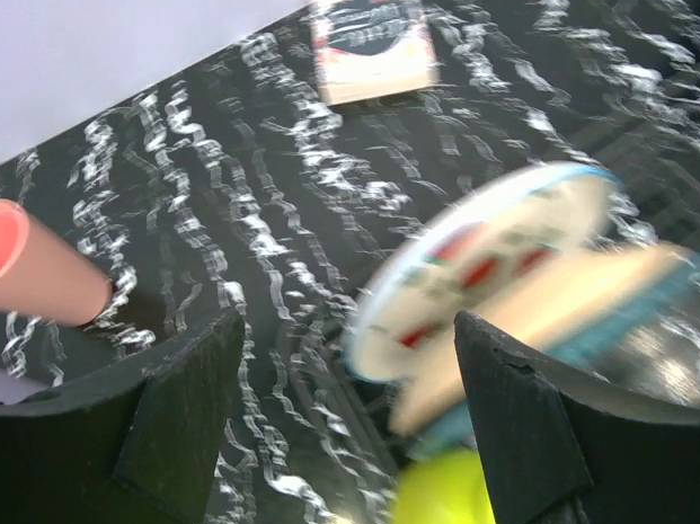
**Looking at this photo, is the point at (x=322, y=443) farther from the camera than the point at (x=116, y=44)? Return a boolean.**
False

**I want to know how far the point at (x=88, y=125) is from the camera. Measure in cm. Round it. Tell me briefly.**
About 58 cm from the camera.

**Range to the point at (x=575, y=71) in cm? Round it. Tell me briefly.**
Maybe 49 cm.

**distance the point at (x=116, y=44) and the point at (x=575, y=71)
Measure in cm. Round it. Tell me briefly.**
Estimated: 54 cm.

**How far back from the lens is the point at (x=180, y=496) in cm? Round it. Answer in a sentence.**
It's about 10 cm away.

**I need to know: is the point at (x=218, y=160) nearer the camera than the point at (x=366, y=260) is? Return a boolean.**
False

